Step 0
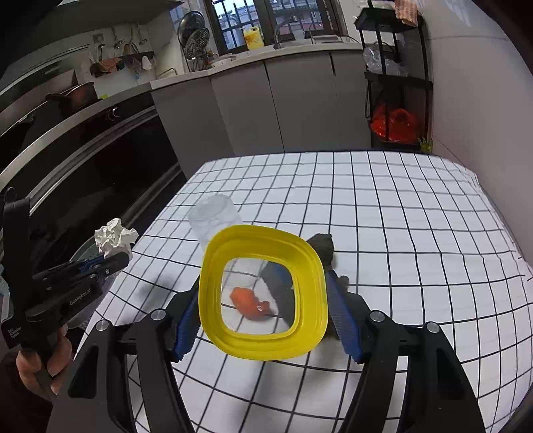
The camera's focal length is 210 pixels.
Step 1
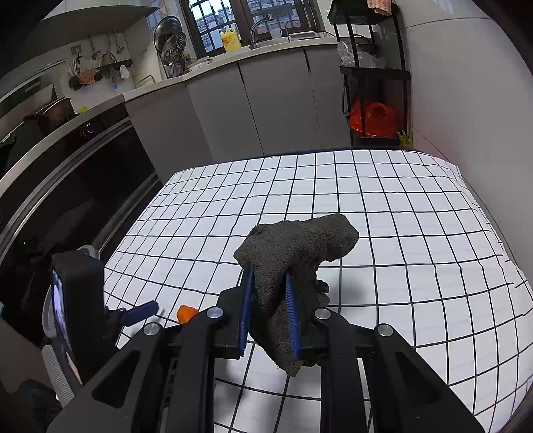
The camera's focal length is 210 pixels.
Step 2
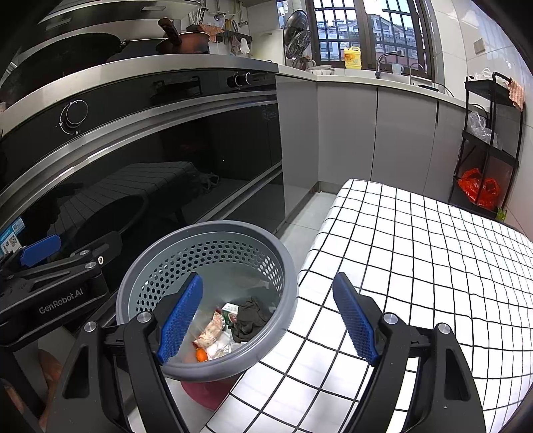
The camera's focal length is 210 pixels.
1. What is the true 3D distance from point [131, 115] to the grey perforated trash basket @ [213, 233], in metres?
0.280
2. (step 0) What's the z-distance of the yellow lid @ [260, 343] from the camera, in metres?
0.094
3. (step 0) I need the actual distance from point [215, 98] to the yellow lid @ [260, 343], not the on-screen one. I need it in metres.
1.328
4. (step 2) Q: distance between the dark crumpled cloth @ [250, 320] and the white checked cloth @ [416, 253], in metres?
0.351
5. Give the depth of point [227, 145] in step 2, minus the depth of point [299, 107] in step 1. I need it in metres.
-0.433
